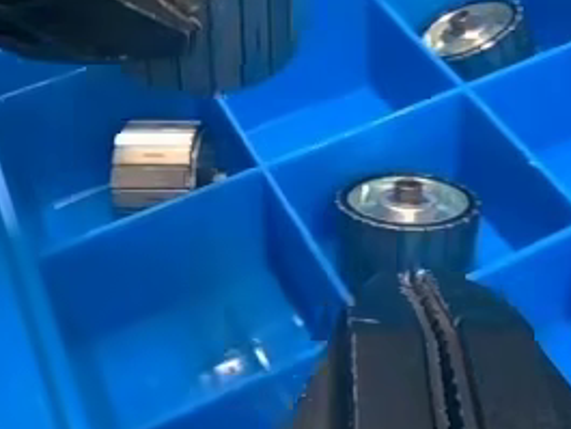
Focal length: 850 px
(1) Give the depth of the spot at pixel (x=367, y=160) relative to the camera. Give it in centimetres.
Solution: 20.8
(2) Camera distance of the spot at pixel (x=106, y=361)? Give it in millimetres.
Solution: 202
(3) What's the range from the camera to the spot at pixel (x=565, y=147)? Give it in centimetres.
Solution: 23.5
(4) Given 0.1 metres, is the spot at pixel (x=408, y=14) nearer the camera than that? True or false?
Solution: false
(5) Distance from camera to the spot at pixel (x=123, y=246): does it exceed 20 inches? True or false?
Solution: false
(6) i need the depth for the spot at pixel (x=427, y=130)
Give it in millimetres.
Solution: 212
